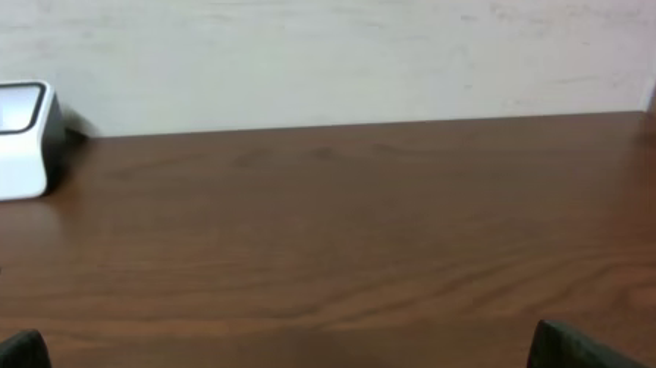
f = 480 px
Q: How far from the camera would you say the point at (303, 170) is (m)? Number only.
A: 0.517
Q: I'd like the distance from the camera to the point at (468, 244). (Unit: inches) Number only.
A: 16.1
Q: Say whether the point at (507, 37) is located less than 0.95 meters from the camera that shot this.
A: yes
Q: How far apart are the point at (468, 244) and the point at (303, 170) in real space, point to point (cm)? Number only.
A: 19.1
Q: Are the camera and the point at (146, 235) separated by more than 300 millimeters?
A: yes
